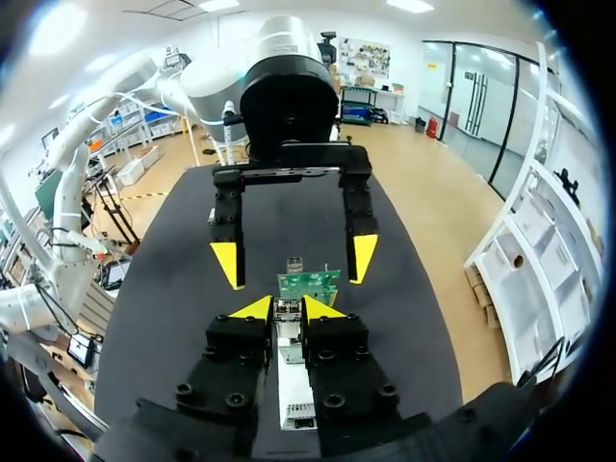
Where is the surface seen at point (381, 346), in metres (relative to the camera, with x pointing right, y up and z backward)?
(0.136, -0.192, -0.260)

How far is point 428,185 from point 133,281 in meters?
2.506

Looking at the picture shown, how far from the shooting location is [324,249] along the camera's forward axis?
0.411 meters

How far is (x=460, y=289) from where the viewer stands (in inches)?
40.02

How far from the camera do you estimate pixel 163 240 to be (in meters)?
0.439

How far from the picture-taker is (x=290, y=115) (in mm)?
123

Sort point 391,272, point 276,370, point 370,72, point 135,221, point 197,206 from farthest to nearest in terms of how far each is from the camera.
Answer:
1. point 370,72
2. point 135,221
3. point 197,206
4. point 391,272
5. point 276,370

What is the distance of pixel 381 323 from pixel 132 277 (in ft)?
1.748

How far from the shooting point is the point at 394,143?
2710mm

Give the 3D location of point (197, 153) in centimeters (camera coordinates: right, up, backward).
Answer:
(-149.2, 109.1, -271.8)

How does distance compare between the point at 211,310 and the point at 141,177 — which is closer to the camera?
the point at 211,310

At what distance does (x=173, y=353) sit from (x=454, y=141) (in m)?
4.624

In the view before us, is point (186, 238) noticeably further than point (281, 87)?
Yes

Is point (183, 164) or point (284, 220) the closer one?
point (284, 220)

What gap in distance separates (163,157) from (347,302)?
3637mm

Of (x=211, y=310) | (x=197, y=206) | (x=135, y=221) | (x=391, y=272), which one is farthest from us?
(x=135, y=221)

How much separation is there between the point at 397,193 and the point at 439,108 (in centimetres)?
316.6

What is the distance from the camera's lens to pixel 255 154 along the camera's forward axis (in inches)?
6.27

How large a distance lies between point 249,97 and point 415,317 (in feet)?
1.259

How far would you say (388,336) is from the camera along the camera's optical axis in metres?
0.270

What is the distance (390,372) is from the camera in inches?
8.83

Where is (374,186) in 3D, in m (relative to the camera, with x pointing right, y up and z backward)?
(0.236, 0.116, -0.570)

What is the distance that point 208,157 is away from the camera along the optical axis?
8.535 feet
